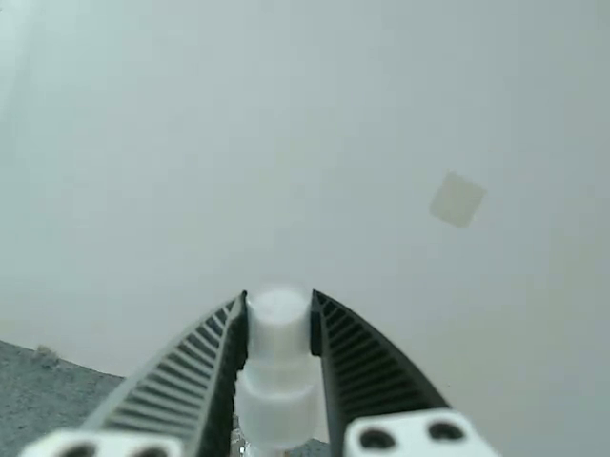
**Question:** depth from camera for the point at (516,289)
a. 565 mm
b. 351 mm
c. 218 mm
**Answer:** a

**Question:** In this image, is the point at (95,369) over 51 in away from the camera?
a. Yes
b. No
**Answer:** b

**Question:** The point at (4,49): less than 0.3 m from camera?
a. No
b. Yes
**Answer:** a

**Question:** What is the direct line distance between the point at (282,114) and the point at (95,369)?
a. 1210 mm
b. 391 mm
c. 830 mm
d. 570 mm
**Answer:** b

